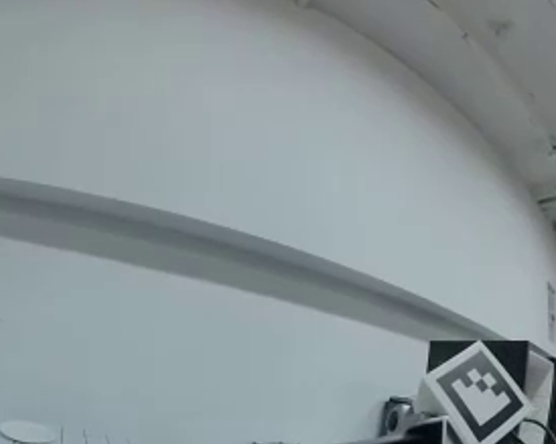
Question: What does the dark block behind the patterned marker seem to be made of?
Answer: It's hard to be certain, but it looks like a rigid material such as painted wood or plastic.

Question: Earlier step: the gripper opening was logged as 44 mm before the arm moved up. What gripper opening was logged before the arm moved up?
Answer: The logged gripper opening was 44 mm.

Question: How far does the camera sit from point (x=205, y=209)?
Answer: 100.7cm from the camera.

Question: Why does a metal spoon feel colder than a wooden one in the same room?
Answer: Metal conducts heat away from your hand faster than wood does.

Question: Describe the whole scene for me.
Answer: The view is mostly a large pale wall with a long grey ledge or band running across it, curved by the wide-angle lens. At the lower right is a tilted black-and-white square marker in front of a dark boxy object, with some other items beside it. Part of a white ceiling shows at the upper right, and the edge of a pale round object shows at the lower left.

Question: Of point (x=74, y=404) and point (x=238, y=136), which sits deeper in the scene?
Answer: Probably point (x=238, y=136).

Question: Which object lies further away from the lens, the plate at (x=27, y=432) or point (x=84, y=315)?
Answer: Point (x=84, y=315) is further.

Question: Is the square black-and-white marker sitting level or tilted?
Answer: Tilted, with a corner pointing up

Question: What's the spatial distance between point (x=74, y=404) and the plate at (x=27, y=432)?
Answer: About 25.5cm.

